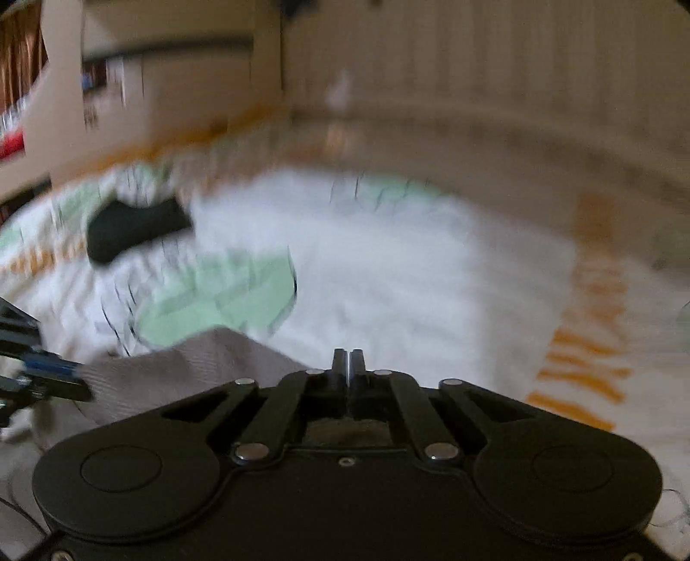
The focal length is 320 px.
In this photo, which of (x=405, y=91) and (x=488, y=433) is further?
(x=405, y=91)

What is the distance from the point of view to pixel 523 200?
0.634 m

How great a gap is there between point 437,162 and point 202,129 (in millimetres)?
901

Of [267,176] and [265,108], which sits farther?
[265,108]

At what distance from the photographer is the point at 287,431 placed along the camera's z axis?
0.062 metres

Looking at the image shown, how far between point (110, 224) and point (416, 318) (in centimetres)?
62.7

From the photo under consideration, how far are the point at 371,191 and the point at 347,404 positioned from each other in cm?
65.7

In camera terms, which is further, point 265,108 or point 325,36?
point 265,108

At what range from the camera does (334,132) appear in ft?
3.520

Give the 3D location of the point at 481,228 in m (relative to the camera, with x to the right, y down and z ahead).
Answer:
(0.225, -0.097, 0.520)

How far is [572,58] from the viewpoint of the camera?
551mm

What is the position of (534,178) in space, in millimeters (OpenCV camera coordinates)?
(488, -283, 727)

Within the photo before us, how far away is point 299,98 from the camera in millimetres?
1191

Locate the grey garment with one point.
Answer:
[182,371]

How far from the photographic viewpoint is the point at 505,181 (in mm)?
718

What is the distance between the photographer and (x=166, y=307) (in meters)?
0.375

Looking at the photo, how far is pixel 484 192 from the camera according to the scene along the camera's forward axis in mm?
668

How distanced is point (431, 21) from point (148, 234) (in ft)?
3.328
